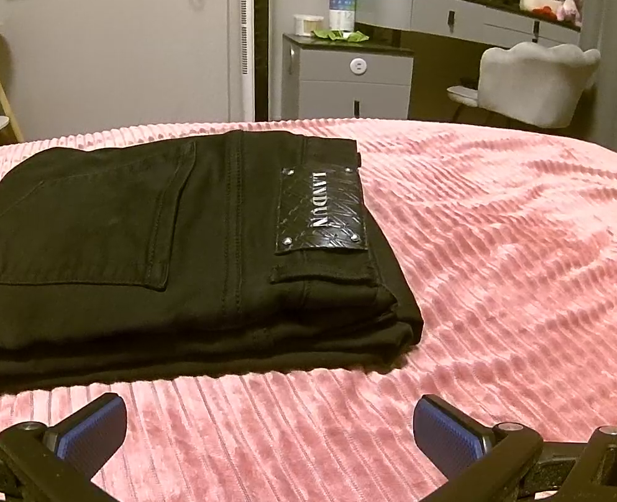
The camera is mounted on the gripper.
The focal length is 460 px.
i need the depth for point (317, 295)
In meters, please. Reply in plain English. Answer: Depth: 0.26 metres.
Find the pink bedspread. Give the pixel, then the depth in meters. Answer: (542, 305), 0.34 metres
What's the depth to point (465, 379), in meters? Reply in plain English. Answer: The depth is 0.29 metres.
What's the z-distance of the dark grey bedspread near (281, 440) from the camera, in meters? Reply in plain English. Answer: I don't see any dark grey bedspread in this image.
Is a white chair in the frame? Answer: yes
